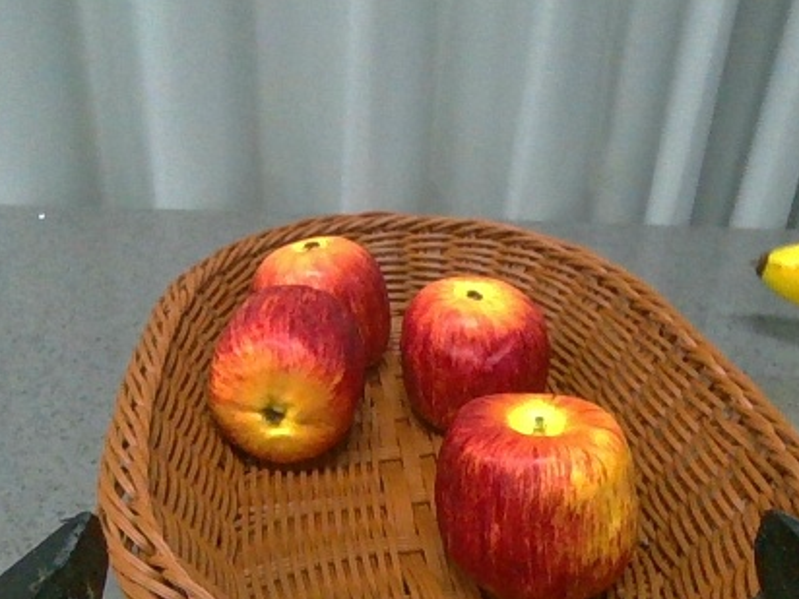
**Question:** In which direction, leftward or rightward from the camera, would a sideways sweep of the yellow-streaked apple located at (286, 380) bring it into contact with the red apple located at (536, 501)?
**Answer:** Rightward

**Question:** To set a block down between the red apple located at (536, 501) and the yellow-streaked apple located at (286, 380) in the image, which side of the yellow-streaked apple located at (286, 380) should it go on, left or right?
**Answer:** Right

